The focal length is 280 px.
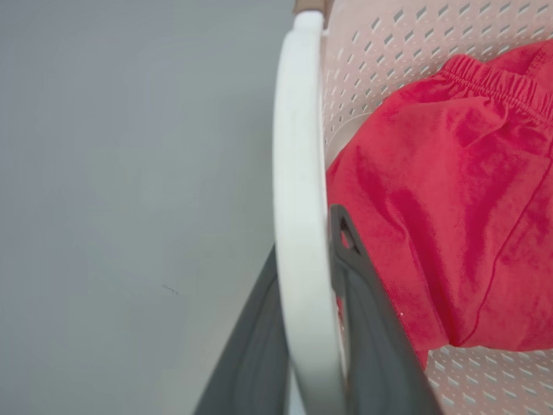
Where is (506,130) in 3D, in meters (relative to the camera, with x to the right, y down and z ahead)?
(0.122, -0.041, 0.134)

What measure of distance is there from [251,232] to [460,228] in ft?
0.442

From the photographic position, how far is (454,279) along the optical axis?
0.142m

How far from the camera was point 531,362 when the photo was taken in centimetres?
14.2

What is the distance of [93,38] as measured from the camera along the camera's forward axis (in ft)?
0.739

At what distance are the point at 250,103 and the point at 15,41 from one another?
0.194 metres

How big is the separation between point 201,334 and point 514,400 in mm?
189

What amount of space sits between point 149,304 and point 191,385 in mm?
64

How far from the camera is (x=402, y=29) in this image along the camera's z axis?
0.128m

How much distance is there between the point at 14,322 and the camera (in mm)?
210

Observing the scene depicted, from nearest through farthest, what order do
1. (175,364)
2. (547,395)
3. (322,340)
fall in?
(322,340) < (547,395) < (175,364)

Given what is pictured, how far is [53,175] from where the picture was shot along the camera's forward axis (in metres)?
0.218

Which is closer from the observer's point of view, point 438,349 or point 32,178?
point 438,349

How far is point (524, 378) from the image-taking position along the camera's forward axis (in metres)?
0.135

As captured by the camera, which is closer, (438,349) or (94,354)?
(438,349)

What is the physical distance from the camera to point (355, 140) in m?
0.156

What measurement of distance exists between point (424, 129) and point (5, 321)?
0.993 ft

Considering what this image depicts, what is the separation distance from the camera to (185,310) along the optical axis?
20.7 centimetres

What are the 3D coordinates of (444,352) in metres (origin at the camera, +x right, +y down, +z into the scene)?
(0.102, 0.088, 0.160)

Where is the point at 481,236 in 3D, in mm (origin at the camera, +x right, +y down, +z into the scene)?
(108, 15, 137)

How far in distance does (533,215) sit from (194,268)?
0.683 feet

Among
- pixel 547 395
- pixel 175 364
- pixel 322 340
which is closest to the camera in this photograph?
pixel 322 340

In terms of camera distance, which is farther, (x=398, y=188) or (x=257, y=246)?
(x=257, y=246)
